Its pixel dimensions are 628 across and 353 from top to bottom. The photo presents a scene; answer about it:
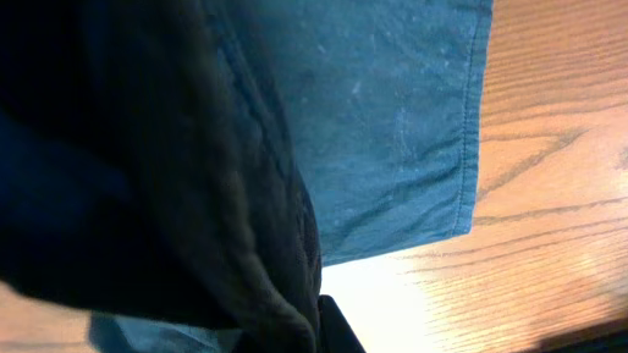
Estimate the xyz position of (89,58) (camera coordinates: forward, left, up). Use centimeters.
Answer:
(23.2, 13.5, 7.1)

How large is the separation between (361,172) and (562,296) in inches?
8.87

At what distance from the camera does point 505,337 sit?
35.8 centimetres

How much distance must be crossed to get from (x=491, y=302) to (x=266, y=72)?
0.874 ft

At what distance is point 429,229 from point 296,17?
181 mm

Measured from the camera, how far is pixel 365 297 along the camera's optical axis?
31.9cm

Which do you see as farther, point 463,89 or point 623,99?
point 623,99

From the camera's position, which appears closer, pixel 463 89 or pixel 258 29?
pixel 258 29

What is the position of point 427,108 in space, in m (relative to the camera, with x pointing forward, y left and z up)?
(0.275, -0.077, 0.047)

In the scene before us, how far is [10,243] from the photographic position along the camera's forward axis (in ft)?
0.852

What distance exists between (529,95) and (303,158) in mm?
167

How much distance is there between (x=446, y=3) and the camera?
0.253m

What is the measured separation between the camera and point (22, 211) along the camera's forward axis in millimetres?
255

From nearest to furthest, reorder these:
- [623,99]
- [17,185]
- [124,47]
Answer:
[124,47], [17,185], [623,99]

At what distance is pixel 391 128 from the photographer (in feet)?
0.904

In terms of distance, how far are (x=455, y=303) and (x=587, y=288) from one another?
123 millimetres

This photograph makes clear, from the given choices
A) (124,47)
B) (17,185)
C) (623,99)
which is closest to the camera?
(124,47)

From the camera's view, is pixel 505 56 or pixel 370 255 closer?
pixel 505 56

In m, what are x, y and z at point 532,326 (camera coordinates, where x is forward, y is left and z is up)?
(0.358, -0.194, -0.134)

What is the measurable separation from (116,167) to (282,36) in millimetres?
138

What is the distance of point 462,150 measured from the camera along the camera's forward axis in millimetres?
289

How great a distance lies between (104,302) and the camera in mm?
270

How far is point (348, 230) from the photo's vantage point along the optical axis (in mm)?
295
